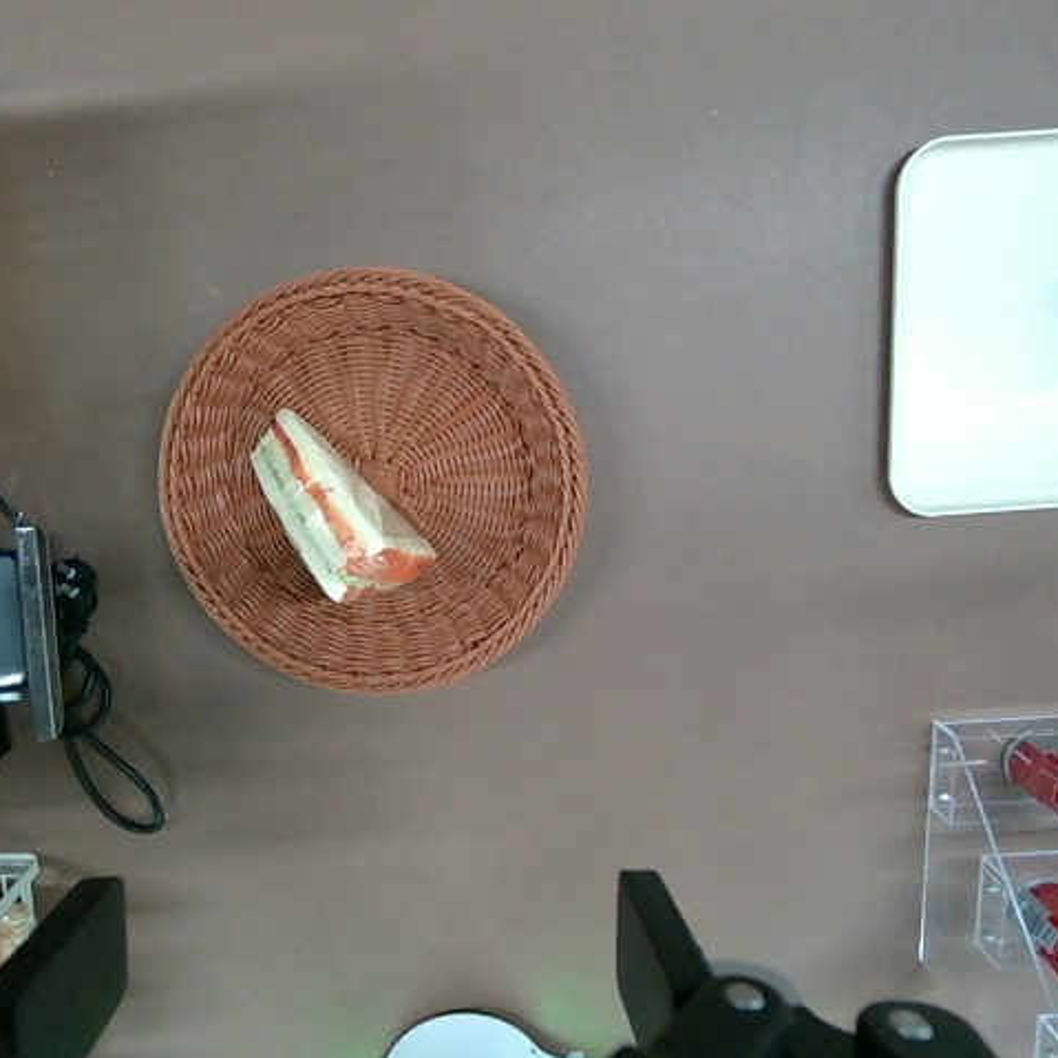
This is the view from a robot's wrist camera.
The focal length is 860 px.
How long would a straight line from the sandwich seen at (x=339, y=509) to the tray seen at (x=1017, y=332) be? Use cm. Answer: Roughly 50.1 centimeters
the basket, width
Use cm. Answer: Roughly 29.1 centimeters
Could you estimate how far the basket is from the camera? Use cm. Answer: Roughly 61.5 centimeters
